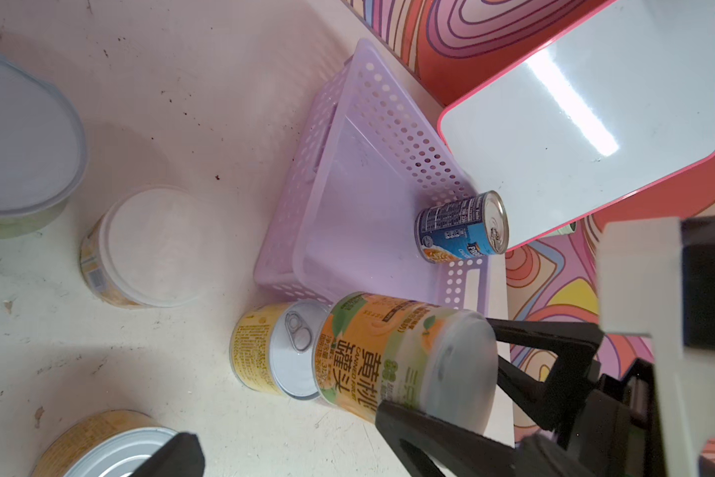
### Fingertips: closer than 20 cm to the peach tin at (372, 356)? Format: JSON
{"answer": true}

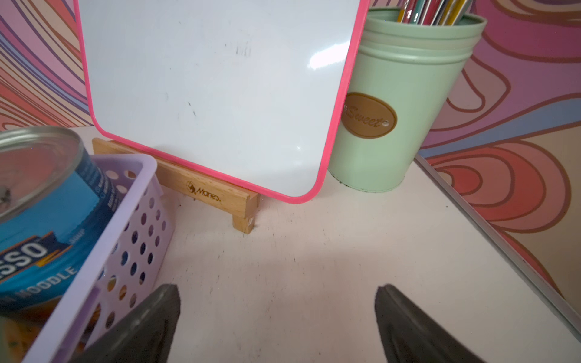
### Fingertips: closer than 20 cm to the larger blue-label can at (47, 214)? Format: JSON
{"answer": true}

